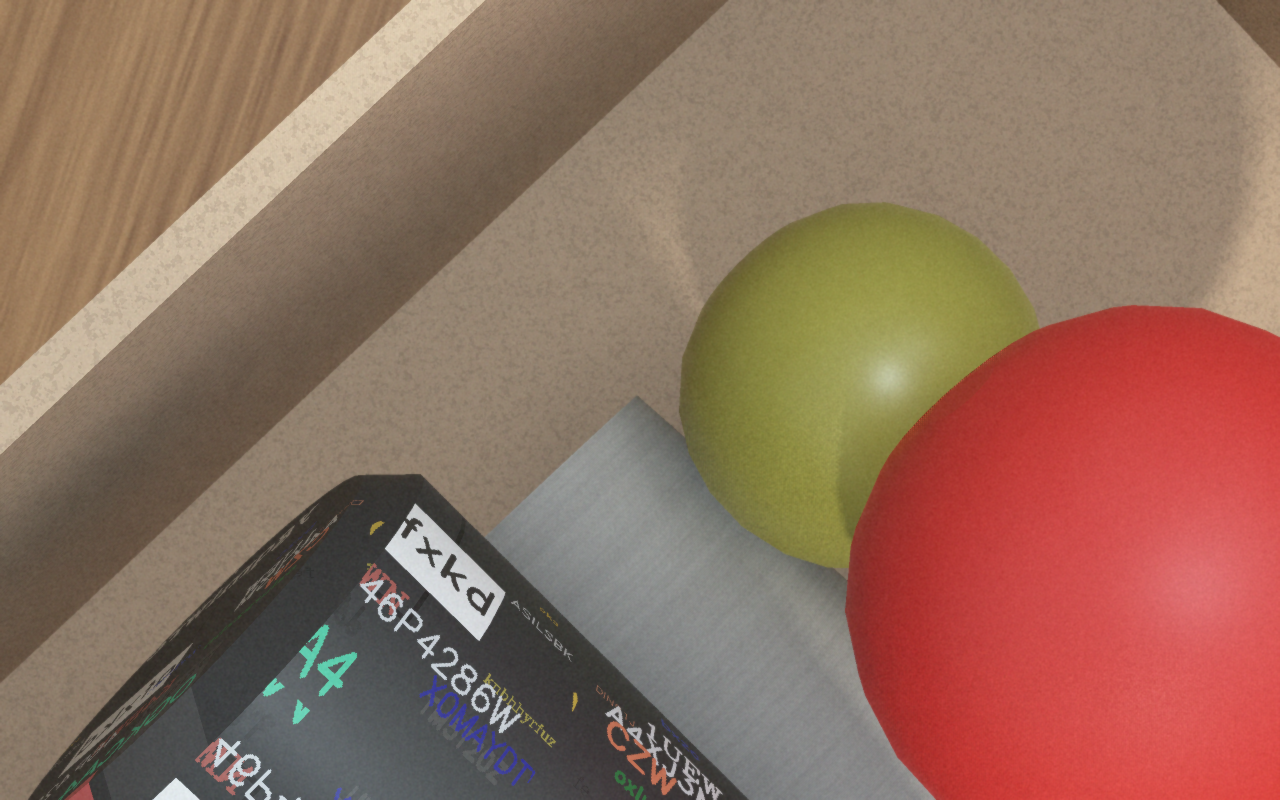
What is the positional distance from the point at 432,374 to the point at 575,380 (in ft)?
0.091

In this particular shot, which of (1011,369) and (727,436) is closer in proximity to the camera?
(1011,369)

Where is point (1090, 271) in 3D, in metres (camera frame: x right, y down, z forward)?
(0.088, -0.025, 0.412)

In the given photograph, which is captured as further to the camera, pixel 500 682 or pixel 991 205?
pixel 991 205

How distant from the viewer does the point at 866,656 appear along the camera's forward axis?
0.952ft

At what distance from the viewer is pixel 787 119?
0.412 metres

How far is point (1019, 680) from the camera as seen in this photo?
10.45 inches

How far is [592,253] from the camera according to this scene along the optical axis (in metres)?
0.412

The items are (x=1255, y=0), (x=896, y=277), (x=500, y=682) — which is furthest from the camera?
(x=1255, y=0)

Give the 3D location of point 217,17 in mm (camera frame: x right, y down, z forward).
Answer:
(-83, -75, 415)

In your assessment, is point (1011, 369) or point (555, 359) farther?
point (555, 359)

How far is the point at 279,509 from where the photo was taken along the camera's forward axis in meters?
0.411

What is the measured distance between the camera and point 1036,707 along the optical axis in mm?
265

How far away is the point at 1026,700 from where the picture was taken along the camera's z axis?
0.872 feet

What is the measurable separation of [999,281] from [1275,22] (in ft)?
0.326

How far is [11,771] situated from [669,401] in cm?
14.7

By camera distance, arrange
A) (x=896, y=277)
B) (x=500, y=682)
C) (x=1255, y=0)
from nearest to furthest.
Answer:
1. (x=500, y=682)
2. (x=896, y=277)
3. (x=1255, y=0)

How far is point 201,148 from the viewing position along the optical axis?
0.415 meters

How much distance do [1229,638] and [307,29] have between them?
0.232m

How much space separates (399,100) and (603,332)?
0.161 meters

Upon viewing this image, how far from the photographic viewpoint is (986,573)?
0.878 feet

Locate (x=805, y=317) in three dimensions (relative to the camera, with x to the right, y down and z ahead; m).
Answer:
(0.026, -0.013, 0.328)

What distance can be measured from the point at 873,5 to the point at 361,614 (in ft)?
0.642
